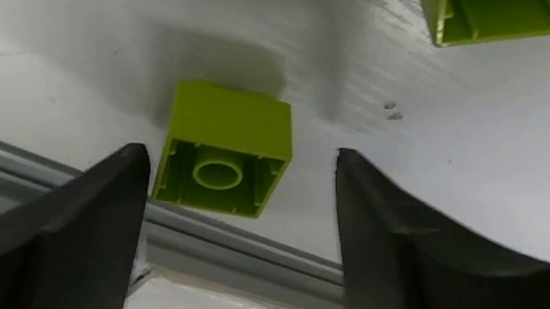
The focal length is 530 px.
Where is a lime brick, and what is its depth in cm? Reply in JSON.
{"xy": [225, 149], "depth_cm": 13.8}
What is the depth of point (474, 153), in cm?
16.5
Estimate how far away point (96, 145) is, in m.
0.168
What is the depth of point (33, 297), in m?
0.076
